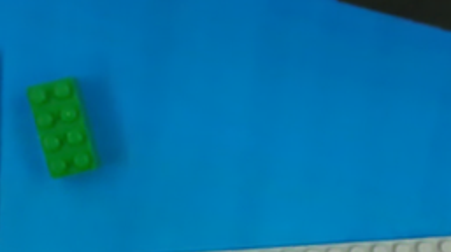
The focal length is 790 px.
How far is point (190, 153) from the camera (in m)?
0.28
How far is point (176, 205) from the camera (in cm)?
28.0
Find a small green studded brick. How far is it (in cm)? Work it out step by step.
Position in the image: (55, 97)
Edges: (50, 83), (75, 172)
Size in the image = √((75 - 50)² + (172 - 83)²) = 92 px
Actual size ≈ 3.1 cm
Distance = focal length · actual size / size in the image = 790 · 3.1 / 92 = 26.6 cm
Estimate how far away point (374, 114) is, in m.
0.28
